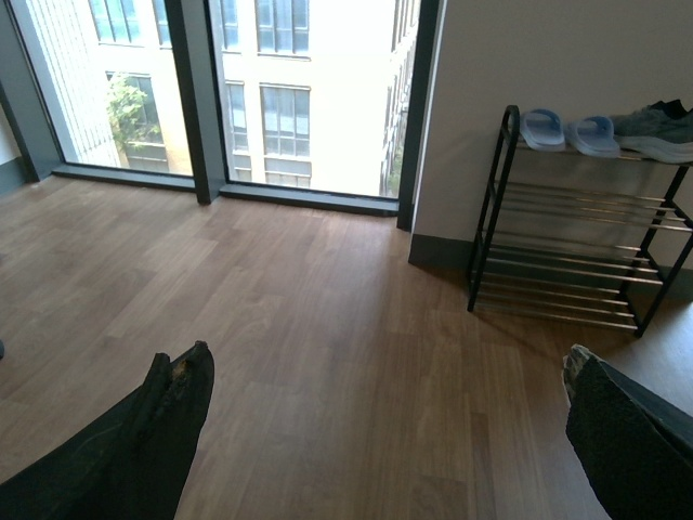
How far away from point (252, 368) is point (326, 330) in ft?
0.686

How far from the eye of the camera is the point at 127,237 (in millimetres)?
1468

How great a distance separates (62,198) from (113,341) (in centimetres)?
99.1

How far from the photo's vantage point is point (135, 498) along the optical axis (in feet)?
0.232

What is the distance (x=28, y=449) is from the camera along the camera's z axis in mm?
832

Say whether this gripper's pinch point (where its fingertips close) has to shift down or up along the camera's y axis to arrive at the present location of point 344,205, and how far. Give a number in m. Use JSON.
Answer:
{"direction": "up", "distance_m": 0.253}

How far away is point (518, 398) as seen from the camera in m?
0.919

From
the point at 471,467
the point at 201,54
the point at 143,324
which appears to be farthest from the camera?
the point at 201,54

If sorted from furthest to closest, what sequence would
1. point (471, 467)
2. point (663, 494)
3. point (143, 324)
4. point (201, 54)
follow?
point (201, 54), point (143, 324), point (471, 467), point (663, 494)

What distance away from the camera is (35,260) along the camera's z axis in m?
1.349

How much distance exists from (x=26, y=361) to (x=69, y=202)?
0.909m

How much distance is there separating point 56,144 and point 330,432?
6.057 ft

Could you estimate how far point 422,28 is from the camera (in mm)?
1125

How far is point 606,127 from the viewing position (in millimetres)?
918

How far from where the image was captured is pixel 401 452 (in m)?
0.825

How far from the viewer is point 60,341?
1.057 m

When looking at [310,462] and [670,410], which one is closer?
[670,410]

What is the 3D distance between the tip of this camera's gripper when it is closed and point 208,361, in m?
0.040

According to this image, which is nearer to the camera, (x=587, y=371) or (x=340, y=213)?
(x=587, y=371)

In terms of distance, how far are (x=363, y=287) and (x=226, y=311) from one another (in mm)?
385

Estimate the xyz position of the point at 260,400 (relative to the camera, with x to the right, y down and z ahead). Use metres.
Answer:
(-0.184, 0.289, 0.931)

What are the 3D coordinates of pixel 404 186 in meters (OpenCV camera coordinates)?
(0.193, -0.261, 1.423)

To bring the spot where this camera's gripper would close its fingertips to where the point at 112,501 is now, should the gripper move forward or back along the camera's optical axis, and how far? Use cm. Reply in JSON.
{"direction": "back", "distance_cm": 3.7}

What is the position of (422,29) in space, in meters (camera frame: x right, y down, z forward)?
(0.203, -0.621, 1.127)

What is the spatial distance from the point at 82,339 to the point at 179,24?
40.58 inches

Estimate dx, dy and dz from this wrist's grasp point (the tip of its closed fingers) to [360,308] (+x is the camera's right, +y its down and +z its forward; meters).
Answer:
(0.030, 0.093, 1.075)

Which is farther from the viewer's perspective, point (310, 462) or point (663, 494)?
point (310, 462)
